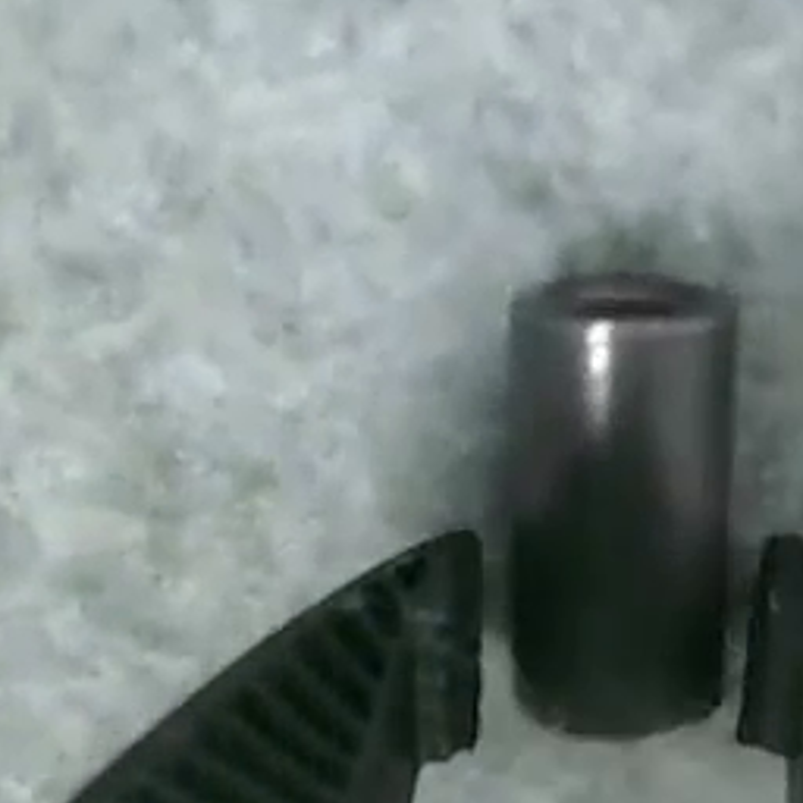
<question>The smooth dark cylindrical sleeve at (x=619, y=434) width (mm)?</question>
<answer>About 18mm</answer>
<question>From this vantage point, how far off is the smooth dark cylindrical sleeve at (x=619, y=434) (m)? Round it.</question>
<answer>About 0.11m</answer>
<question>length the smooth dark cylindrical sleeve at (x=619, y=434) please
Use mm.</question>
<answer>About 37mm</answer>
